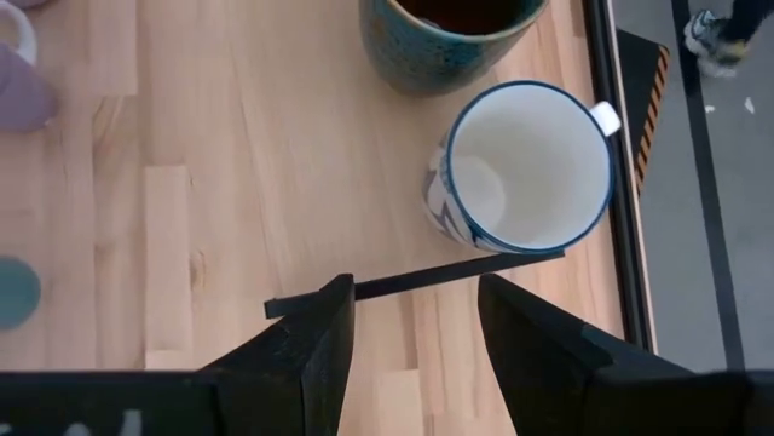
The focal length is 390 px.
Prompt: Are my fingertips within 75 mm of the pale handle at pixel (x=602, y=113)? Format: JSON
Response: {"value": false}

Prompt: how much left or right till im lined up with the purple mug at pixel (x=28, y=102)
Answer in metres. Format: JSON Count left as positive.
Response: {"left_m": 0.342}

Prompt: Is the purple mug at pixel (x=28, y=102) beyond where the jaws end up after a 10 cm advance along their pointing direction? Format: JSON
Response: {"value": true}

